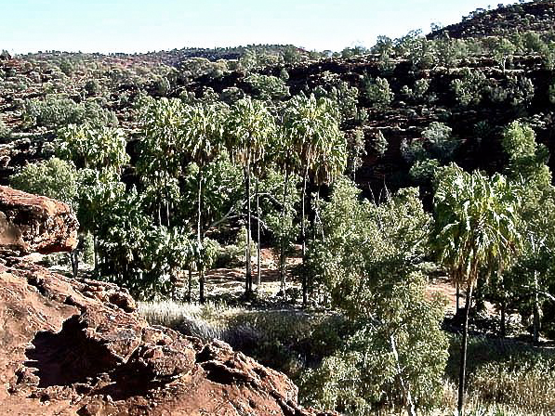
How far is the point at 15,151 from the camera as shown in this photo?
6397cm

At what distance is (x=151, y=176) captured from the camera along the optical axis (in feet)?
111

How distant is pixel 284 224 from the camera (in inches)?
1314

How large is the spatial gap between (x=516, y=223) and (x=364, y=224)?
421 cm

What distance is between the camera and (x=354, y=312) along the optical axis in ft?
52.3

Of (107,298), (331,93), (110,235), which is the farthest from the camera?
(331,93)

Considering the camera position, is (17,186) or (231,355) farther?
(17,186)

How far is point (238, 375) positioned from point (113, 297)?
13.3 feet

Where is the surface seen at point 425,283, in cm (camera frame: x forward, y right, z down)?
(1609, 422, 216)

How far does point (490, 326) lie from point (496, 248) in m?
13.9

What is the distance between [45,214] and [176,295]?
19659 millimetres

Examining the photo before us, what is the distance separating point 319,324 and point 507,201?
7.19m

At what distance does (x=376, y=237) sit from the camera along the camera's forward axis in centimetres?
1612

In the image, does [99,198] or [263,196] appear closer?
[99,198]

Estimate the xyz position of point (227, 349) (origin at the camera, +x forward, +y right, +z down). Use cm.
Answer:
(922, -81, 229)

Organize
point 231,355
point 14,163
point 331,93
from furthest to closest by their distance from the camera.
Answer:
point 331,93, point 14,163, point 231,355

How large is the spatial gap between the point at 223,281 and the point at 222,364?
29.5 metres

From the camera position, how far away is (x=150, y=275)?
27.0 m

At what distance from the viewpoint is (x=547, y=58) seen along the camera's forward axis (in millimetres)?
65463

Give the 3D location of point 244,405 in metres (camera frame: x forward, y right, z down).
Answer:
(7.72, -0.44, 2.67)

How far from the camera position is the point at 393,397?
17.2m

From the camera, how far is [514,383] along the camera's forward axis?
61.9 ft
